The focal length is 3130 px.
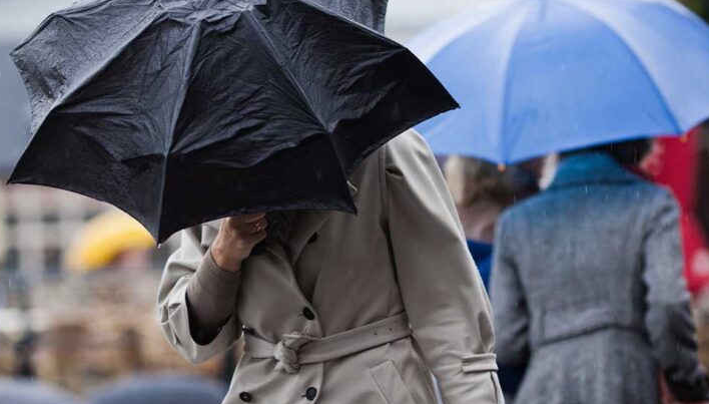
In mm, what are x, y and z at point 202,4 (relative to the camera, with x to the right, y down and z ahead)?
(-283, -368, 5837)

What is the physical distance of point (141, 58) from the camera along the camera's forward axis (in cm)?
581

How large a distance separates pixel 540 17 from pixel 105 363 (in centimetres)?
2532

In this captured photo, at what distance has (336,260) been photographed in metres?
6.25

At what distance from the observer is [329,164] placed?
5664mm

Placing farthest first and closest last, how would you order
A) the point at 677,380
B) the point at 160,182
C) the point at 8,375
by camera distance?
the point at 8,375 > the point at 677,380 > the point at 160,182

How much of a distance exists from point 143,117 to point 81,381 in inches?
1143

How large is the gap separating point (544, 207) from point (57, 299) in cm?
4150

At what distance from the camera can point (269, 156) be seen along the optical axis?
563cm

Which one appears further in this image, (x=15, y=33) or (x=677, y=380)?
(x=15, y=33)

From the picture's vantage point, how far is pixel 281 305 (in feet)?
20.5

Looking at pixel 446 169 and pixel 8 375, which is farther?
pixel 8 375

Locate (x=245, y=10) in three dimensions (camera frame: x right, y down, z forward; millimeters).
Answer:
(-200, -353, 5764)

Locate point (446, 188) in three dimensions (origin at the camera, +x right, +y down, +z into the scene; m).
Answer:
(0.19, -0.03, 6.51)

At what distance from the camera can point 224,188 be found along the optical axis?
566cm

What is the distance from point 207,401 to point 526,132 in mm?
10520

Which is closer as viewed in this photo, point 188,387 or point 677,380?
point 677,380

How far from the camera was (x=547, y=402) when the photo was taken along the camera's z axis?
29.9ft

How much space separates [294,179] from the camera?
18.6 ft

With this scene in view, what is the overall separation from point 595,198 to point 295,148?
147 inches

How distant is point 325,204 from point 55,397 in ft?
39.6

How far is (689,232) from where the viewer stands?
40.1 ft

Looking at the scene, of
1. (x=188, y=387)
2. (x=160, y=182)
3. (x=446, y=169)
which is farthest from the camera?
(x=188, y=387)
